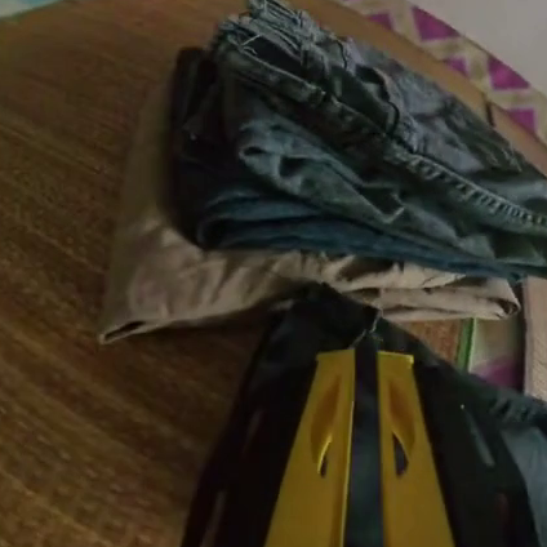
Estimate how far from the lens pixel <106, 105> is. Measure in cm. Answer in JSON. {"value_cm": 42.5}
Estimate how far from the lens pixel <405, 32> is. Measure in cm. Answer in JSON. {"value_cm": 156.0}
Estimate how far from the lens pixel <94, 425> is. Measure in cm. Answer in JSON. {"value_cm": 20.7}
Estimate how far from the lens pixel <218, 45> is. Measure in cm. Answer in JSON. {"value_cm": 20.5}
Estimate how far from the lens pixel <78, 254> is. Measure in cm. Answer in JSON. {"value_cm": 28.1}
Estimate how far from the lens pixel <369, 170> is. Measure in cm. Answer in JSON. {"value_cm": 27.2}
